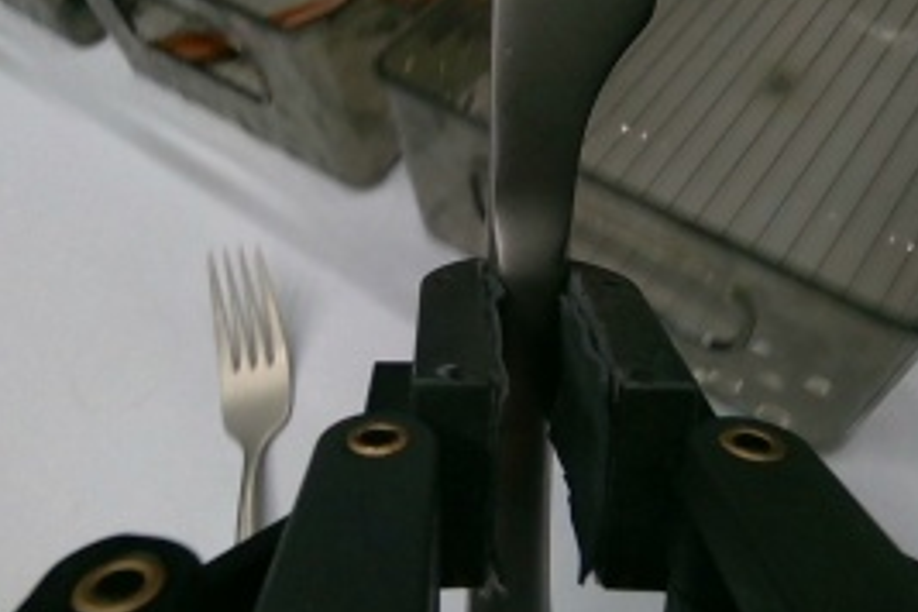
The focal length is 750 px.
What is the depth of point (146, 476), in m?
0.23
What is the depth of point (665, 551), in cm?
7.5
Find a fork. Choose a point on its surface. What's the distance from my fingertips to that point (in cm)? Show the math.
Where the fingertips would meet: pixel (504, 321), depth ≈ 11.2 cm
Fork: pixel (252, 345), depth ≈ 25.3 cm
Ahead = object depth − fingertip depth = 25.3 − 11.2 = 14.1 cm
Right of the fingertips ≈ -7.4 cm
Down from the fingertips ≈ 1.9 cm
Total distance = √(ahead² + right² + down²) = √(14.1² + (-7.4)² + 1.9²) = 16.0 cm
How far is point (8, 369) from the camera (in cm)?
26.4
